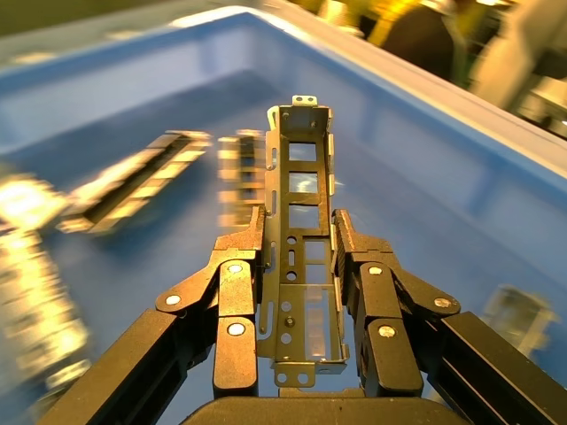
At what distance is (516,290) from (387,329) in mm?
215

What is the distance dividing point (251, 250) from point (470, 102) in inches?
15.04

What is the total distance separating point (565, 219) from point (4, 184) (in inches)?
16.61

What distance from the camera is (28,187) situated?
310 mm

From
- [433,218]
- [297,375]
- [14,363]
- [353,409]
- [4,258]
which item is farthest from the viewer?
[433,218]

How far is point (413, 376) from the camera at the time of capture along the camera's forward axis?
0.075m

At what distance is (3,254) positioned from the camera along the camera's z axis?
267 mm

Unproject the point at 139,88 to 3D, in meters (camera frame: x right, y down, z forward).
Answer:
(-0.151, -0.131, 0.404)

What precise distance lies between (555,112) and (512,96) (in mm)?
562

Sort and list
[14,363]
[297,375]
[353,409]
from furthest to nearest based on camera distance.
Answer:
[14,363], [297,375], [353,409]

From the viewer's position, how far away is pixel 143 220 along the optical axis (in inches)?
12.34

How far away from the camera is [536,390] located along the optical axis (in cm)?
7.2

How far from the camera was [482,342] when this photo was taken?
0.276 feet

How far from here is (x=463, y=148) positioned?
30.1 cm

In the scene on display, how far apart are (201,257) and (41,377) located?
0.125m

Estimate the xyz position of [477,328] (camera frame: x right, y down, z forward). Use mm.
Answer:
(45, 27, 88)

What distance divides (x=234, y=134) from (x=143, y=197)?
130mm

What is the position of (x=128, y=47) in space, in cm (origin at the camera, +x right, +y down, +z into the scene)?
(-15.0, -16.0, 37.2)

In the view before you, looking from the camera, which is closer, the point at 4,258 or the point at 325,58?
the point at 4,258

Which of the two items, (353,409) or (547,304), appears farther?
(547,304)

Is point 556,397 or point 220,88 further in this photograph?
point 220,88

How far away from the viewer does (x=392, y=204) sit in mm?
338

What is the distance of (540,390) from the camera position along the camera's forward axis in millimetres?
72
